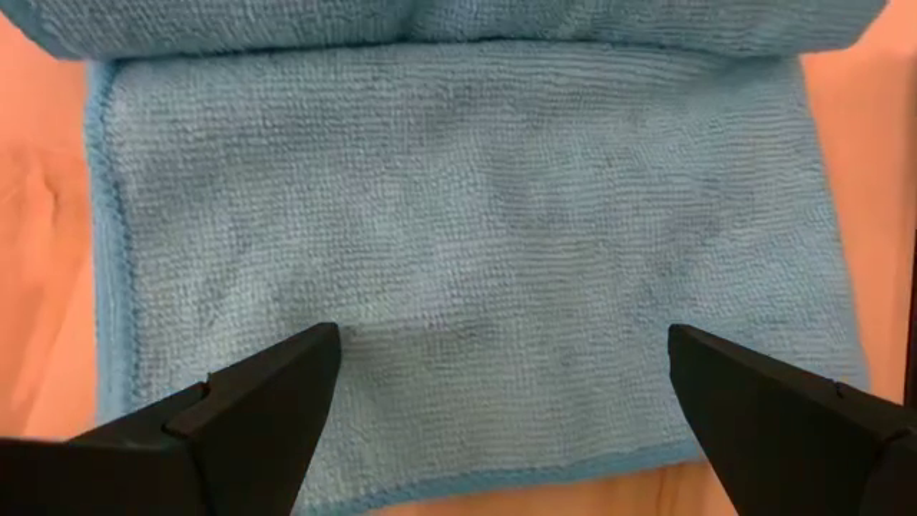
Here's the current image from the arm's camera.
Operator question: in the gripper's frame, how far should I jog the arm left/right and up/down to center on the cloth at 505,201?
Right by 0.001 meters, up by 0.029 meters.
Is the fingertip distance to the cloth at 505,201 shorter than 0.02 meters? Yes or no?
No.
